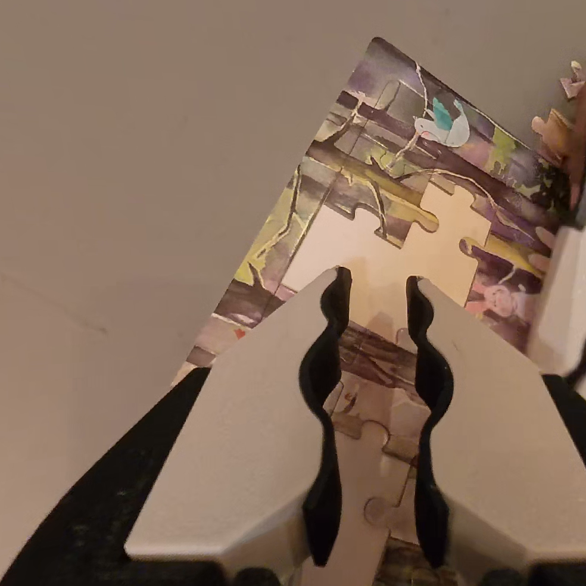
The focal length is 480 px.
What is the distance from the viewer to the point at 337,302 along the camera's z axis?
121 millimetres

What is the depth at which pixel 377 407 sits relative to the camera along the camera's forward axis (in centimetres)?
14.9

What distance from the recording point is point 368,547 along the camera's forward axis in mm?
134

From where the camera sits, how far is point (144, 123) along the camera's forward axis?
0.163 m

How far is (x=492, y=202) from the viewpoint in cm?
18.9

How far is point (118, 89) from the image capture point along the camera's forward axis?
16.4cm

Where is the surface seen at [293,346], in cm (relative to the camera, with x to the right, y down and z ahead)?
(0.1, 1.2, 10.3)

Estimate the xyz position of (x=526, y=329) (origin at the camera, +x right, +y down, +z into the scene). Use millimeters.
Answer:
(92, 15, 172)

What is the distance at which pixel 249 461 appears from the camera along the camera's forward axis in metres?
0.077

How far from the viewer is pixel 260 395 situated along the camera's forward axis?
9.1cm

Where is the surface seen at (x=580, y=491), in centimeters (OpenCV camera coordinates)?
(4.3, 3.0, 6.3)

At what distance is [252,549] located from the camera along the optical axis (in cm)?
6.4
